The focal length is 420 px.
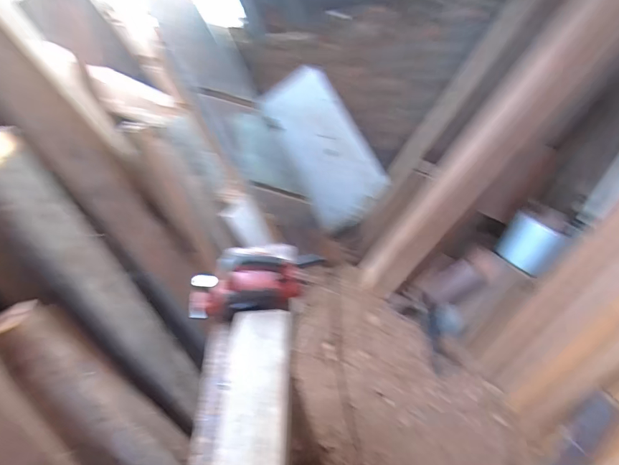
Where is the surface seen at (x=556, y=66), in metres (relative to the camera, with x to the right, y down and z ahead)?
(0.697, -0.467, 1.175)

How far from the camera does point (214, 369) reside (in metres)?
0.947

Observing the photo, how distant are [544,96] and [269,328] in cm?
104.1

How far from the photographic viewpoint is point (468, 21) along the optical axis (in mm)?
1477

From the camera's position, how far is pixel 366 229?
1790 mm

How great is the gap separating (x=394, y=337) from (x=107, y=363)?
39.50 inches

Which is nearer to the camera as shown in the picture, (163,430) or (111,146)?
(163,430)

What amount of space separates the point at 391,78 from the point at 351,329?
98.5 cm

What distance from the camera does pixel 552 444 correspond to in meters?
1.239

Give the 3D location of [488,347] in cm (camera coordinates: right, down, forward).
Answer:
(61.1, 39.2, 143.5)

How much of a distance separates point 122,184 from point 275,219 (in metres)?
0.602

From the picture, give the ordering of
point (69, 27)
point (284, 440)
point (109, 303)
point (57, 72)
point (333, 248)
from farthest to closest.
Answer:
point (333, 248), point (69, 27), point (57, 72), point (109, 303), point (284, 440)

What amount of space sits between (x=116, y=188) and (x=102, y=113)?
1.116 feet

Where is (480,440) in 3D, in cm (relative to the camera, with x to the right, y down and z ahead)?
(53.5, 65.1, 132.3)

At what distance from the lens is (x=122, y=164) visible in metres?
1.288

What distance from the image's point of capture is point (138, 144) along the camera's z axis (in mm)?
1332

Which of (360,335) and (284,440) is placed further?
(360,335)

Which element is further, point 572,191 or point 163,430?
point 572,191

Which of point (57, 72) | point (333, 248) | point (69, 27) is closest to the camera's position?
point (57, 72)

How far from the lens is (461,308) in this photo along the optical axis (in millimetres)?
1533

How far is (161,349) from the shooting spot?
1158mm

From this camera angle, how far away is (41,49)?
1155 mm

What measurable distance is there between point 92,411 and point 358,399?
0.936 meters
